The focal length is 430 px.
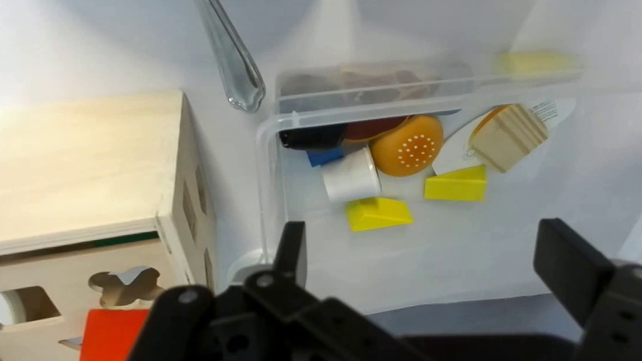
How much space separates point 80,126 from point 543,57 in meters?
0.376

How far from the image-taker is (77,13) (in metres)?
0.294

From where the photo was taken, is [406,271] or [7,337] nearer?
[7,337]

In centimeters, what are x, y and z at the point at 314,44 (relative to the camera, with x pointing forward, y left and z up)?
(33.5, 0.5, 10.6)

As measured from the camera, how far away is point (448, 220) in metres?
0.489

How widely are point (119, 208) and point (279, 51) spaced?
170 mm

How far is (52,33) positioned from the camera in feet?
0.984

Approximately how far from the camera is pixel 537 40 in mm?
368

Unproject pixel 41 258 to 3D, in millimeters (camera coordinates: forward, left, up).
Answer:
(240, 150, -42)

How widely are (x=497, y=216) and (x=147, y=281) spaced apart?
0.392m

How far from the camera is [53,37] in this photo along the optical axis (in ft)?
0.989

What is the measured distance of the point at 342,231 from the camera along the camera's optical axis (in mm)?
468

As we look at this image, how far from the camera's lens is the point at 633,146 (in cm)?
47.4

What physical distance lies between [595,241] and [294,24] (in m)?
0.515

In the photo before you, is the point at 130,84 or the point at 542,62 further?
the point at 542,62

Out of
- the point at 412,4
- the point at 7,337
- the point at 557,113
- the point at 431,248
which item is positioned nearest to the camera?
the point at 7,337

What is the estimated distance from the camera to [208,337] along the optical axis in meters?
0.105

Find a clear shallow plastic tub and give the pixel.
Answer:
(598, 163)
